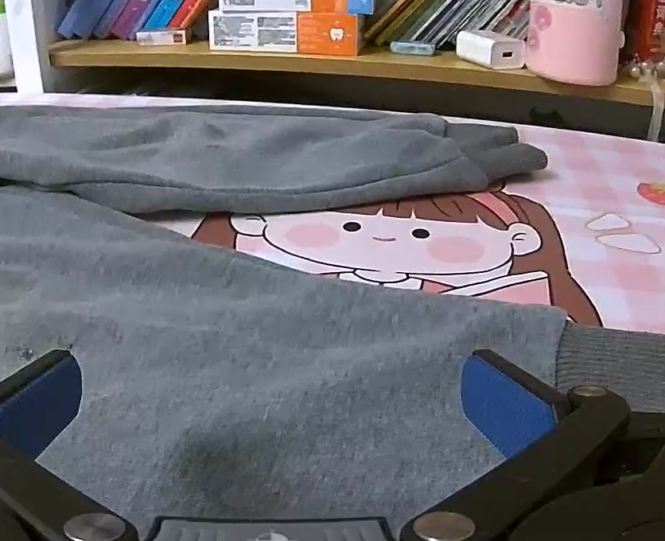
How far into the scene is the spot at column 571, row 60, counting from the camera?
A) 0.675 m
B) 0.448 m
B) 0.448 m
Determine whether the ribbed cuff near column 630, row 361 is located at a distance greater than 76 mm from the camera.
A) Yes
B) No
A) Yes
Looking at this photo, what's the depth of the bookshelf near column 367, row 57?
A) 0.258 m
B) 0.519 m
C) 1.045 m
B) 0.519 m
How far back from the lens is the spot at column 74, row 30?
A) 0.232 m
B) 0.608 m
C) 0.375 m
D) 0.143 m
B) 0.608 m
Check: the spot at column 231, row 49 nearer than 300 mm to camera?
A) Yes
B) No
B) No
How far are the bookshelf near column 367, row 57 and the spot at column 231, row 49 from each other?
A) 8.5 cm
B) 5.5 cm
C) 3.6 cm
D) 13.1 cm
D) 13.1 cm
